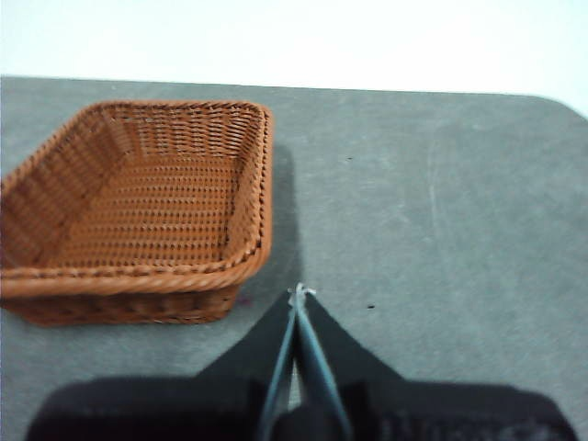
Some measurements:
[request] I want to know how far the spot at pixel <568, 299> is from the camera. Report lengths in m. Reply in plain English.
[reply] In camera coordinates, the spot at pixel <568, 299> has a depth of 0.305 m.
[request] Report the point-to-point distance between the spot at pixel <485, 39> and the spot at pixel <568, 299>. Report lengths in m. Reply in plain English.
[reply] Taking depth into account, the spot at pixel <485, 39> and the spot at pixel <568, 299> are 0.504 m apart.
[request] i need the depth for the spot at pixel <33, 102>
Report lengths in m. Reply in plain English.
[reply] The camera sees the spot at pixel <33, 102> at a depth of 0.610 m.
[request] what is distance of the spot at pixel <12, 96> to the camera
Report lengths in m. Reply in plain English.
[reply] Looking through the camera, the spot at pixel <12, 96> is about 0.629 m away.
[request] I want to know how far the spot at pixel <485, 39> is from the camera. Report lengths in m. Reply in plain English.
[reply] The distance from the camera to the spot at pixel <485, 39> comes out to 0.661 m.
